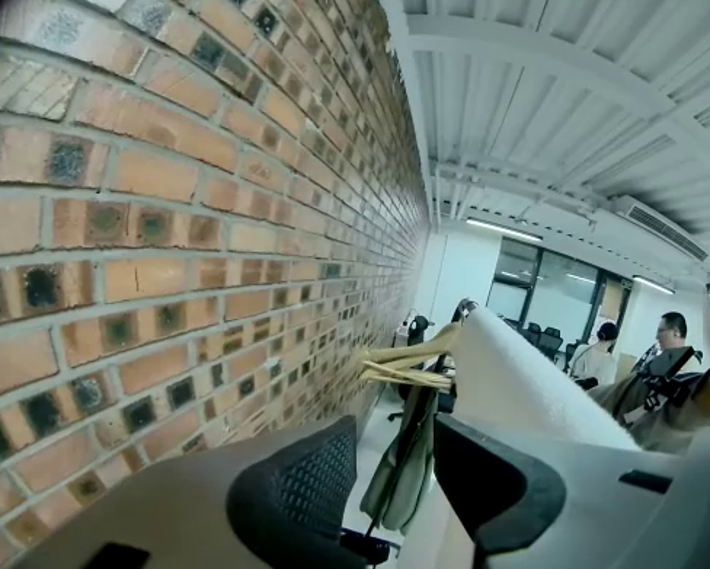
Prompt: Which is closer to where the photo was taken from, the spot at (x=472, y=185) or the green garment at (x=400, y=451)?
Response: green garment at (x=400, y=451)

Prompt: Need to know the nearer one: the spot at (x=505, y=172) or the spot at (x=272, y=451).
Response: spot at (x=272, y=451)

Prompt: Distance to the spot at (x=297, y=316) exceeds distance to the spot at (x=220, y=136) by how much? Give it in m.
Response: 0.303

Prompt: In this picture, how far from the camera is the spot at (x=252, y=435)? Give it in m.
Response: 0.449

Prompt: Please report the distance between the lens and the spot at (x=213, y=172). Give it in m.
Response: 0.288

